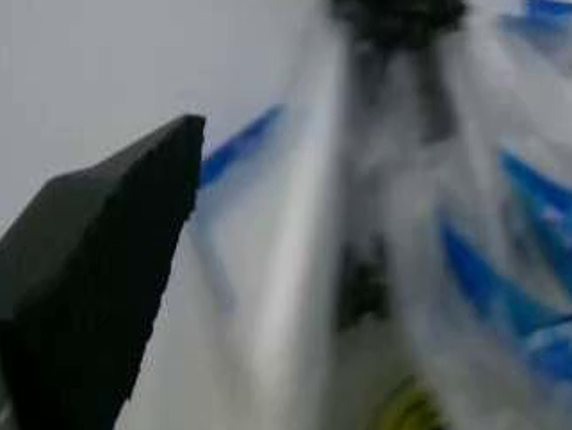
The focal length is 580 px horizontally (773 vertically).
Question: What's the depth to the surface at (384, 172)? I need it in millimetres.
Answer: about 334 mm

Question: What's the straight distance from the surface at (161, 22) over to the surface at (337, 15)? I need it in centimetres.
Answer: about 10 cm

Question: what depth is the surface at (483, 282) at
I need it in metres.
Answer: about 0.31 m

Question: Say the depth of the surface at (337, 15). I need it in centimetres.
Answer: about 32 cm

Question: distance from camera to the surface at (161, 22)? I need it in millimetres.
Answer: about 317 mm

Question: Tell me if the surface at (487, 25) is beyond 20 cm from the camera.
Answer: yes

